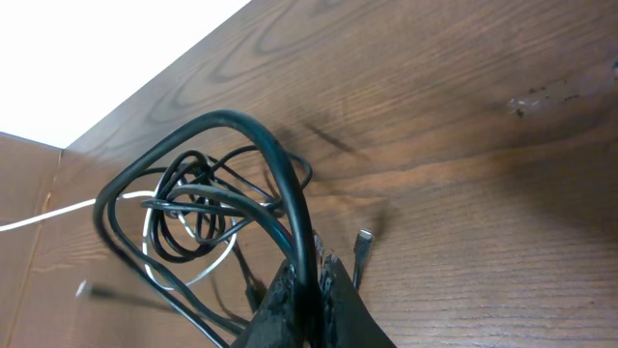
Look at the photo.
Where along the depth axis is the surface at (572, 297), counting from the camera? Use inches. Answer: That's 6.7 in.
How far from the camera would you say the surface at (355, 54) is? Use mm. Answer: 316 mm, roughly.
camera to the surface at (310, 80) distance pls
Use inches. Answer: 13.7 in.
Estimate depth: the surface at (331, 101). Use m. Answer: I'd estimate 0.319 m.
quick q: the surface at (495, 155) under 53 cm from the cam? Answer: yes
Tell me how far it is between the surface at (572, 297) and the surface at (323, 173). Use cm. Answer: About 19.5 cm.
